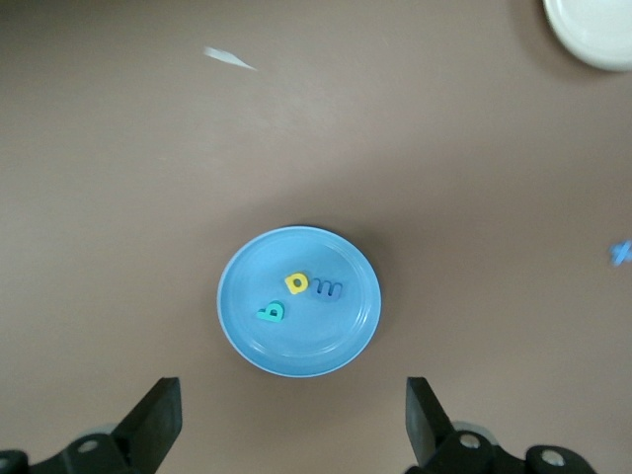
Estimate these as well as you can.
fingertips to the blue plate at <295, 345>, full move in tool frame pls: left: 2.0 cm, then down: 10.1 cm, then forward: 32.3 cm
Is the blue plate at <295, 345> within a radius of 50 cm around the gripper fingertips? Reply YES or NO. YES
